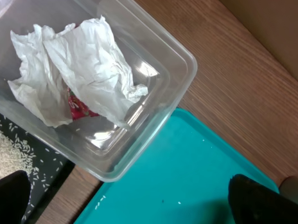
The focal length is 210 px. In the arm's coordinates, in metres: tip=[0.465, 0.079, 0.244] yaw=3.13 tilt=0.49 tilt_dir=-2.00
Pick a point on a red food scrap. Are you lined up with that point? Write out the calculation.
Red food scrap: at (77, 108)
Spot straight below the gripper: (98, 127)
Gap right in the image ≈ -0.030 m
Gap up in the image ≈ 0.031 m
Image right, in the arm's axes = (cos(yaw), sin(yaw)) = (cos(3.13), sin(3.13)) = (-1.000, 0.012)
Image up, in the arm's axes = (-sin(yaw), cos(yaw)) = (-0.012, -1.000)
Move = gap right × image right + gap up × image up = -0.030 × (-1.000, 0.012) + 0.031 × (-0.012, -1.000) = (0.030, -0.031) m
Target = tip + move = (0.465, 0.079) + (0.030, -0.031) = (0.495, 0.048) m
Distance to move = √(0.030² + (-0.031)²) = 0.043 m
Lined up (within 0.02 m)? 0.043 ≥ 0.02, so no
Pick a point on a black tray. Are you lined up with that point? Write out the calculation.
Black tray: at (43, 161)
Spot straight below the gripper: (98, 127)
Gap right in the image ≈ -0.083 m
Gap up in the image ≈ -0.052 m
Image right, in the arm's axes = (cos(yaw), sin(yaw)) = (cos(3.13), sin(3.13)) = (-1.000, 0.012)
Image up, in the arm's axes = (-sin(yaw), cos(yaw)) = (-0.012, -1.000)
Move = gap right × image right + gap up × image up = -0.083 × (-1.000, 0.012) + (-0.052) × (-0.012, -1.000) = (0.084, 0.051) m
Target = tip + move = (0.465, 0.079) + (0.084, 0.051) = (0.549, 0.130) m
Distance to move = √(0.084² + 0.051²) = 0.098 m
Lined up (within 0.02 m)? 0.098 ≥ 0.02, so no
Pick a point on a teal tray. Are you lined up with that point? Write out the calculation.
Teal tray: at (194, 172)
Spot straight below the gripper: (98, 127)
Gap right in the image ≈ 0.169 m
Gap up in the image ≈ -0.082 m
Image right, in the arm's axes = (cos(yaw), sin(yaw)) = (cos(3.13), sin(3.13)) = (-1.000, 0.012)
Image up, in the arm's axes = (-sin(yaw), cos(yaw)) = (-0.012, -1.000)
Move = gap right × image right + gap up × image up = 0.169 × (-1.000, 0.012) + (-0.082) × (-0.012, -1.000) = (-0.168, 0.084) m
Target = tip + move = (0.465, 0.079) + (-0.168, 0.084) = (0.297, 0.163) m
Distance to move = √((-0.168)² + 0.084²) = 0.188 m
Lined up (within 0.02 m)? 0.188 ≥ 0.02, so no
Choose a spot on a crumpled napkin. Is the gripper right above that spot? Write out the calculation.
Crumpled napkin: at (85, 60)
Spot straight below the gripper: (98, 127)
Gap right in the image ≈ -0.021 m
Gap up in the image ≈ 0.099 m
Image right, in the arm's axes = (cos(yaw), sin(yaw)) = (cos(3.13), sin(3.13)) = (-1.000, 0.012)
Image up, in the arm's axes = (-sin(yaw), cos(yaw)) = (-0.012, -1.000)
Move = gap right × image right + gap up × image up = -0.021 × (-1.000, 0.012) + 0.099 × (-0.012, -1.000) = (0.020, -0.099) m
Target = tip + move = (0.465, 0.079) + (0.020, -0.099) = (0.485, -0.020) m
Distance to move = √(0.020² + (-0.099)²) = 0.101 m
Lined up (within 0.02 m)? 0.101 ≥ 0.02, so no
